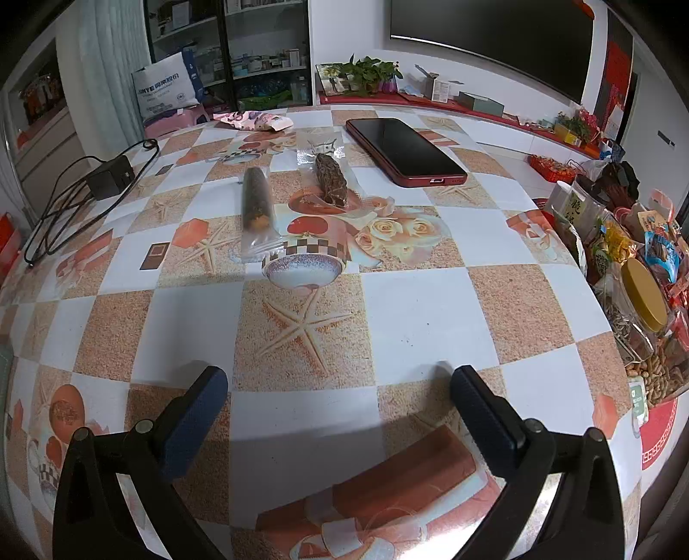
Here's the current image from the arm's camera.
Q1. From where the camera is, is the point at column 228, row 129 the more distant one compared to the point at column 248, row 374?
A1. Yep.

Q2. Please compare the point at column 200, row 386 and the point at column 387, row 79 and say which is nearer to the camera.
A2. The point at column 200, row 386.

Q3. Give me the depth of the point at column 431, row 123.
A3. 267mm.

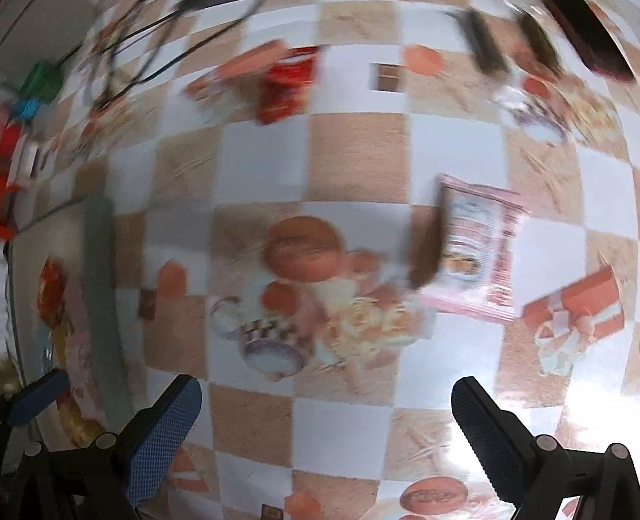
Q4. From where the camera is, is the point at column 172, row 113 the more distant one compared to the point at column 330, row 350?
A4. Yep.

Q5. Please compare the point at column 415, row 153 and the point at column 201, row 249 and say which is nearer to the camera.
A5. The point at column 415, row 153.

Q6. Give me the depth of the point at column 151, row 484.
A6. 56mm.

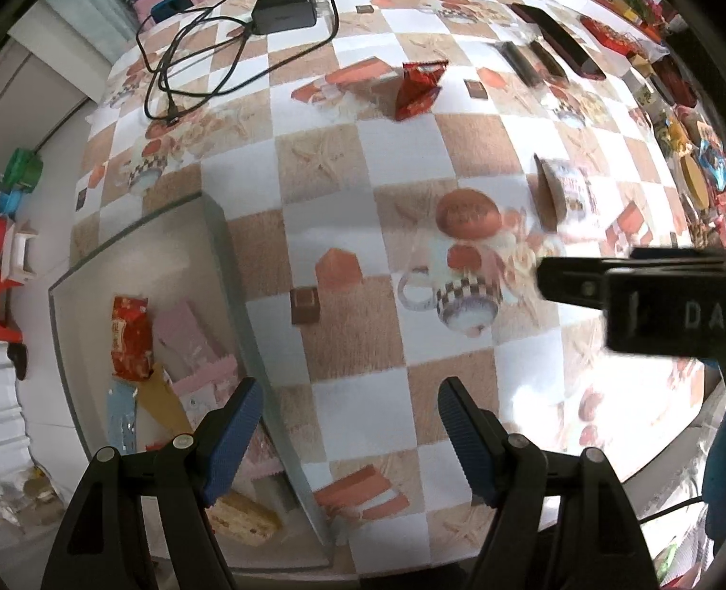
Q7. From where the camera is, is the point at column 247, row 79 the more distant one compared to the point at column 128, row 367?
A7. Yep.

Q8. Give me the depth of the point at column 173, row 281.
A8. 191mm.

